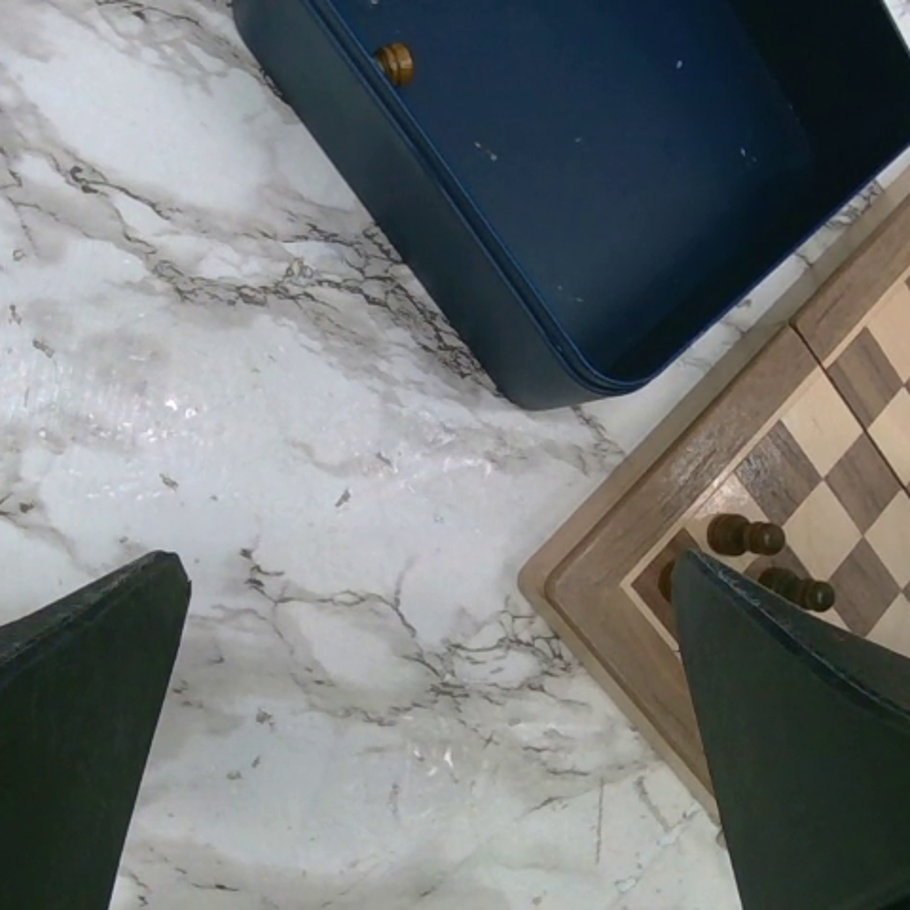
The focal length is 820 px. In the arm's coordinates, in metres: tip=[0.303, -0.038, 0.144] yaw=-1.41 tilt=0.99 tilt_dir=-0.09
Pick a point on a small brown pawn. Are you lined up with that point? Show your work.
Small brown pawn: at (734, 535)
Spot straight below the gripper: (297, 548)
Offset right in the image ≈ 0.149 m
Offset up in the image ≈ 0.004 m
Image right, in the arm's axes = (cos(yaw), sin(yaw)) = (cos(-1.41), sin(-1.41)) = (0.160, -0.987)
Image up, in the arm's axes = (-sin(yaw), cos(yaw)) = (0.987, 0.160)
Move = offset right × image right + offset up × image up = 0.149 × (0.160, -0.987) + 0.004 × (0.987, 0.160) = (0.028, -0.146) m
Goal = tip + move = (0.303, -0.038) + (0.028, -0.146) = (0.331, -0.184) m
Distance to move = √(0.028² + (-0.146)²) = 0.149 m
Lined up (within 0.02 m)? 0.149 ≥ 0.02, so no
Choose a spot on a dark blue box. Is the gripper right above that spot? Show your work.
Dark blue box: at (617, 143)
Spot straight below the gripper: (297, 548)
Offset right in the image ≈ 0.118 m
Offset up in the image ≈ 0.155 m
Image right, in the arm's axes = (cos(yaw), sin(yaw)) = (cos(-1.41), sin(-1.41)) = (0.160, -0.987)
Image up, in the arm's axes = (-sin(yaw), cos(yaw)) = (0.987, 0.160)
Move = offset right × image right + offset up × image up = 0.118 × (0.160, -0.987) + 0.155 × (0.987, 0.160) = (0.172, -0.092) m
Goal = tip + move = (0.303, -0.038) + (0.172, -0.092) = (0.475, -0.130) m
Distance to move = √(0.172² + (-0.092)²) = 0.195 m
Lined up (within 0.02 m)? 0.195 ≥ 0.02, so no
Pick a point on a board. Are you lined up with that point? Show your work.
Board: at (835, 436)
Spot straight below the gripper: (297, 548)
Offset right in the image ≈ 0.204 m
Offset up in the image ≈ 0.043 m
Image right, in the arm's axes = (cos(yaw), sin(yaw)) = (cos(-1.41), sin(-1.41)) = (0.160, -0.987)
Image up, in the arm's axes = (-sin(yaw), cos(yaw)) = (0.987, 0.160)
Move = offset right × image right + offset up × image up = 0.204 × (0.160, -0.987) + 0.043 × (0.987, 0.160) = (0.075, -0.194) m
Goal = tip + move = (0.303, -0.038) + (0.075, -0.194) = (0.378, -0.232) m
Distance to move = √(0.075² + (-0.194)²) = 0.208 m
Lined up (within 0.02 m)? 0.208 ≥ 0.02, so no
